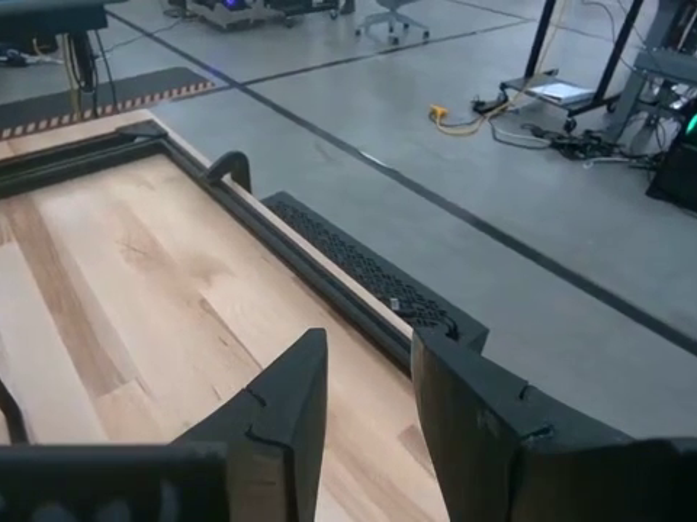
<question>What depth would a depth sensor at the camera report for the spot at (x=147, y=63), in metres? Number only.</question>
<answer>3.53</answer>
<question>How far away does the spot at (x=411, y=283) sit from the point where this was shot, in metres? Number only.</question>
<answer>0.88</answer>
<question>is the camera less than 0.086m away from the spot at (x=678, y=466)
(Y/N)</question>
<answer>Y.</answer>
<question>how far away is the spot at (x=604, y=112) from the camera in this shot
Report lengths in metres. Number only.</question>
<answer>3.00</answer>
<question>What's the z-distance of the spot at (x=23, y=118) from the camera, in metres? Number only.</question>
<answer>2.65</answer>
